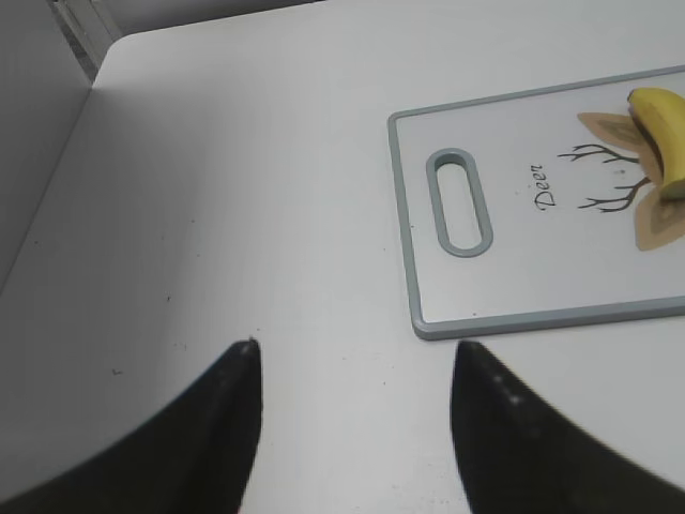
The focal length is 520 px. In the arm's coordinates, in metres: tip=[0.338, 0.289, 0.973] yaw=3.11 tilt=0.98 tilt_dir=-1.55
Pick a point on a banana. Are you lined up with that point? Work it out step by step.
Banana: at (657, 107)
Spot straight below the gripper: below the picture
Gap right in the picture ~ 0.219 m
Gap up in the picture ~ 0.274 m
Picture right, in the arm's axes = (cos(yaw), sin(yaw)) = (cos(3.11), sin(3.11)) = (-1.000, 0.032)
Picture up, in the arm's axes = (-sin(yaw), cos(yaw)) = (-0.032, -1.000)
Move = gap right * picture right + gap up * picture up = 0.219 * (-1.000, 0.032) + 0.274 * (-0.032, -1.000) = (-0.228, -0.267) m
New position = tip + move = (0.338, 0.289) + (-0.228, -0.267) = (0.110, 0.022) m
Length of the move = sqrt((-0.228)**2 + (-0.267)**2) = 0.351 m
Lined up (within 0.02 m)? 0.351 >= 0.02, so no
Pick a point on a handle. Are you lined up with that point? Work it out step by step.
Handle: at (451, 155)
Spot straight below the gripper: below the picture
Gap right in the picture ~ 0.069 m
Gap up in the picture ~ 0.270 m
Picture right, in the arm's axes = (cos(yaw), sin(yaw)) = (cos(3.11), sin(3.11)) = (-1.000, 0.032)
Picture up, in the arm's axes = (-sin(yaw), cos(yaw)) = (-0.032, -1.000)
Move = gap right * picture right + gap up * picture up = 0.069 * (-1.000, 0.032) + 0.270 * (-0.032, -1.000) = (-0.078, -0.268) m
New position = tip + move = (0.338, 0.289) + (-0.078, -0.268) = (0.260, 0.021) m
Length of the move = sqrt((-0.078)**2 + (-0.268)**2) = 0.279 m
Lined up (within 0.02 m)? 0.279 >= 0.02, so no
